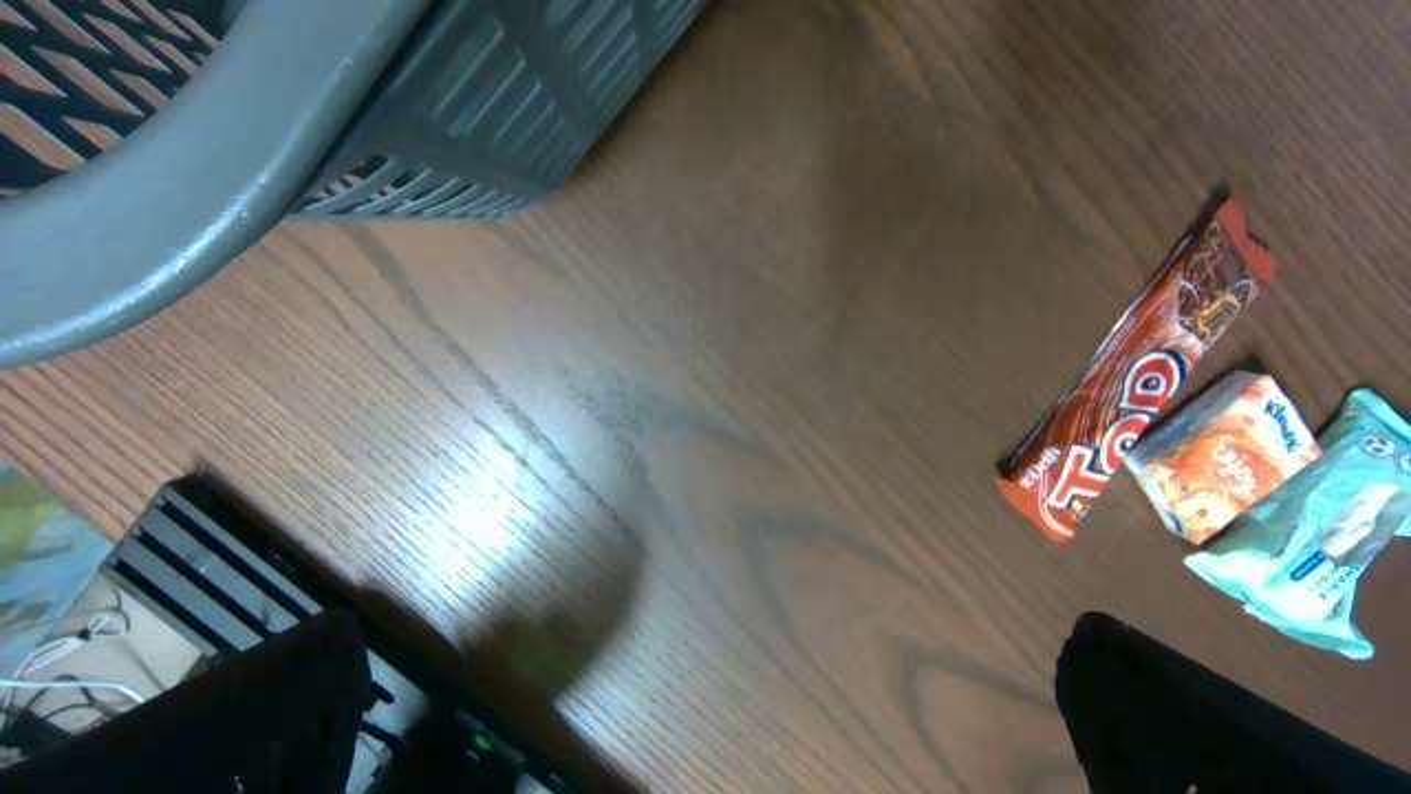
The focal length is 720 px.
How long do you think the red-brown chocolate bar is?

About 171 millimetres.

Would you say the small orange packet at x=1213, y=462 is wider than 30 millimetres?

yep

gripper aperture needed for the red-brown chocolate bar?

Around 41 millimetres, I'd say.

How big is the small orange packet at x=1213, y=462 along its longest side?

It's 76 millimetres long.

